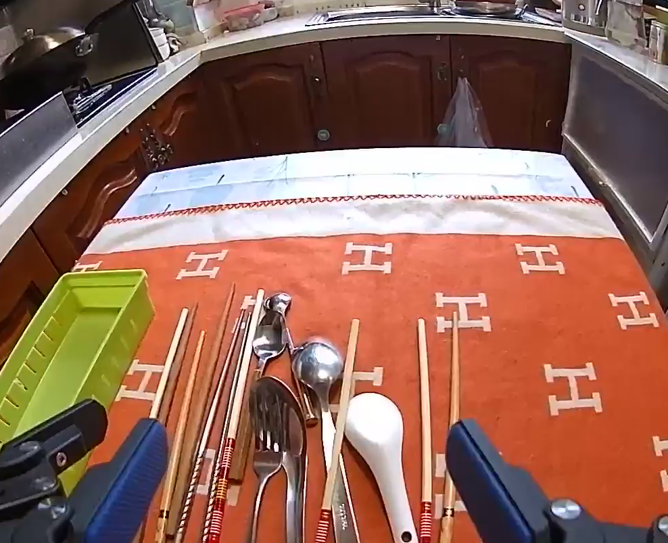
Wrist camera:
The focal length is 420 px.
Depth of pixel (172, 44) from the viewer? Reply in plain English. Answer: Estimated at 109.5 centimeters.
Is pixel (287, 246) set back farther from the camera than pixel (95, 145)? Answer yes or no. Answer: No
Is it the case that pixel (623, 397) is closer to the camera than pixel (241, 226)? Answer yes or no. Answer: Yes
